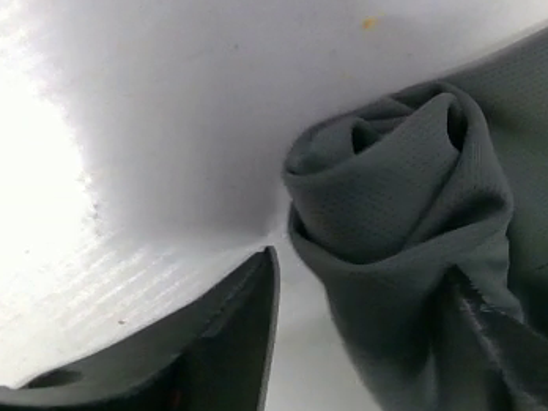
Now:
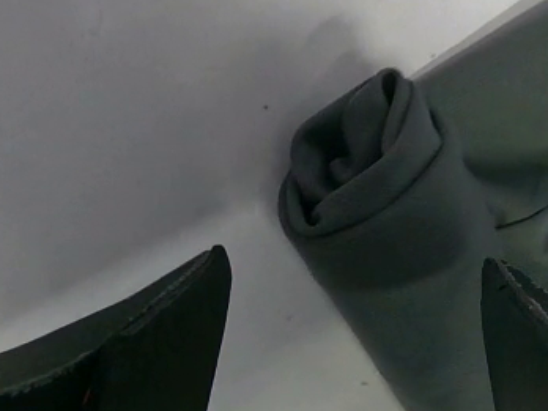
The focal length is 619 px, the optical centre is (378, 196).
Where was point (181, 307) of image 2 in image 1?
on the gripper
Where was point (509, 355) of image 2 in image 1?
on the gripper
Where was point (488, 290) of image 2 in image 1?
on the gripper
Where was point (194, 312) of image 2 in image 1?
on the gripper
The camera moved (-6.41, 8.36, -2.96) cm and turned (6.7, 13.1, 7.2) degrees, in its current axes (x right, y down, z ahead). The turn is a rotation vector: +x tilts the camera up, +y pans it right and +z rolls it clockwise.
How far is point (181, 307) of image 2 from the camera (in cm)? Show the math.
In image 1: it moves with the camera, so can't triangulate
Estimated depth ≈ 11.6 cm
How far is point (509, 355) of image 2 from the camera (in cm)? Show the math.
In image 1: it moves with the camera, so can't triangulate
Estimated depth ≈ 12.0 cm
